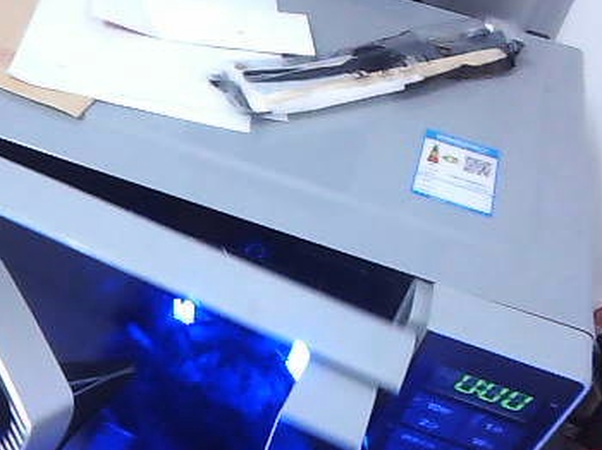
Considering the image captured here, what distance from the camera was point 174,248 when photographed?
0.363m

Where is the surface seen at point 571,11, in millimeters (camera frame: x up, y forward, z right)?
(171, 668, 215)

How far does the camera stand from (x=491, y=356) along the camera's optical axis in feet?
1.202

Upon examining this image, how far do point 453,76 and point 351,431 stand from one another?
287mm

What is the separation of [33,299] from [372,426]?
0.629 feet

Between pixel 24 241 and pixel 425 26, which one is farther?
pixel 425 26

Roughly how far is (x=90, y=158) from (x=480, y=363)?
8.43 inches

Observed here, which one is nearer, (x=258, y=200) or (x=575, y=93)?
(x=258, y=200)

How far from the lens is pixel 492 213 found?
17.03 inches

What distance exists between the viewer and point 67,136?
1.308 ft

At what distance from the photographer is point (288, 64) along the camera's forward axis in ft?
1.596

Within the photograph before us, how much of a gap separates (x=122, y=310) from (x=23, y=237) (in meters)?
0.059

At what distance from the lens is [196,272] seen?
0.355 metres

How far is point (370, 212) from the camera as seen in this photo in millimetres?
410

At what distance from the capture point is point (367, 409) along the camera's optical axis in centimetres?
32.8

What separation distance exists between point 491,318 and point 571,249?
7.8 cm

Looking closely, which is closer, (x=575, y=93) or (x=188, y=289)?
(x=188, y=289)

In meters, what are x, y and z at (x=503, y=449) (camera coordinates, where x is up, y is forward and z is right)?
(-0.115, 0.408, 0.102)

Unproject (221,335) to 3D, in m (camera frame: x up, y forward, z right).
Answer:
(-0.051, 0.358, -0.037)

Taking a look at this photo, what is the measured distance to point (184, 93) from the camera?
1.461 feet

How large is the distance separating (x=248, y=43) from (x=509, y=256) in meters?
0.208
